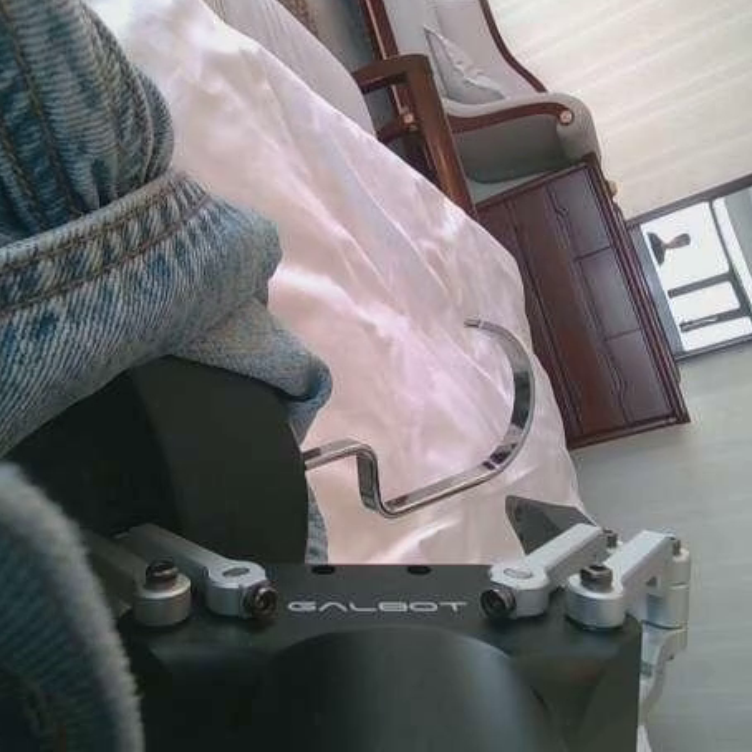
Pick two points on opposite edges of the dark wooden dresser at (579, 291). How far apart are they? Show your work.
Real size ≈ 113.6 cm
Endpoints: (535, 180), (634, 431)
Apparent size = √((634 - 535)² + (431 - 180)²) = 270 px
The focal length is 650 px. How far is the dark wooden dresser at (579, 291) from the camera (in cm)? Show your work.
Depth = focal length × real size / apparent size = 650 × 113.6 / 270 = 273.5 cm
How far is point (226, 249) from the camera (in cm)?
16.0
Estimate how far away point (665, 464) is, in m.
2.936
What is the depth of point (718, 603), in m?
2.812
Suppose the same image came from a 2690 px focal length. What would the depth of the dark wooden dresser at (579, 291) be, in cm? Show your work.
Depth = focal length × real size / apparent size = 2690 × 113.6 / 270 = 1131.8 cm
